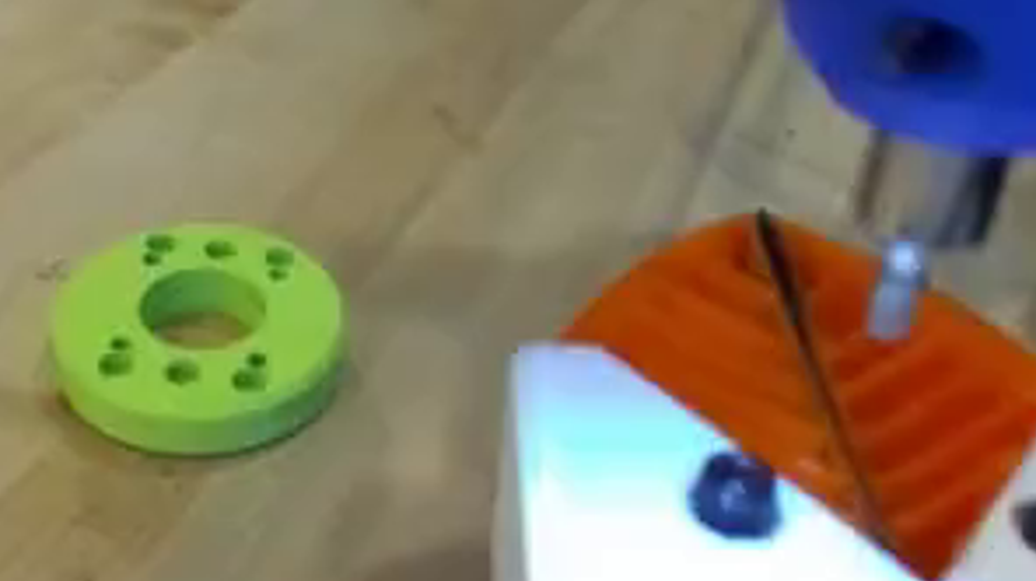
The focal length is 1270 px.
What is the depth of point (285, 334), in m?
0.382
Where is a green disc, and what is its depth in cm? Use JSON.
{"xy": [194, 397], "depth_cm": 35.8}
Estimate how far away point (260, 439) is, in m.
0.365
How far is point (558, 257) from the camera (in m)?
0.459
